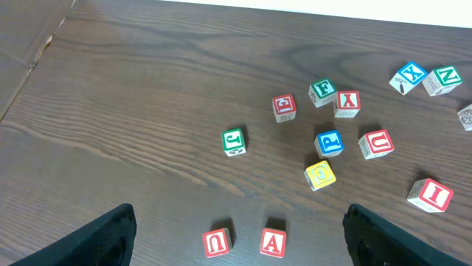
How much do the fingers need to go left or right to get in line with the cube at [411, 74]? (in cm) No need to be exact. Leave out the unit. Count left as positive.
-25
Am I to the right of the picture block at [284, 107], meaning I should slide left?
no
How far is the cube at [411, 74] beyond where the jaws currently end, along the gripper axis? (in cm) No need to be exact. Leave out the unit.
28
